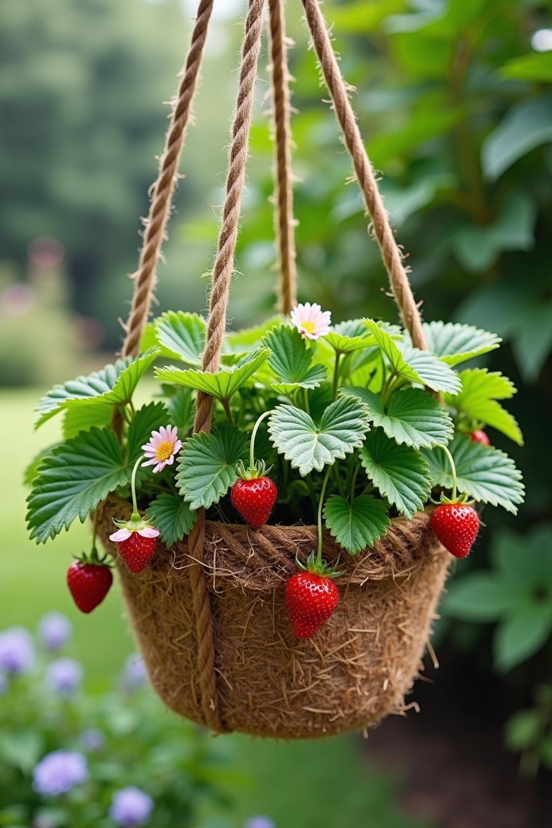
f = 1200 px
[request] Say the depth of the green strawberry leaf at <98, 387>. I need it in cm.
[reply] 79.3
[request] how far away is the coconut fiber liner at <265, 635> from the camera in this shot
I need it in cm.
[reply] 73.8
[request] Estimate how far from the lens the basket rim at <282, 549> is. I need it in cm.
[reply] 71.0
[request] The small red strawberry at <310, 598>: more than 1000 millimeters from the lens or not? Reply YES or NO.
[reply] NO
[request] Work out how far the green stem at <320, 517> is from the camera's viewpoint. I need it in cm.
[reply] 71.1
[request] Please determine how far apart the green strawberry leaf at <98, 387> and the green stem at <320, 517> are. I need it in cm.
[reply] 18.3
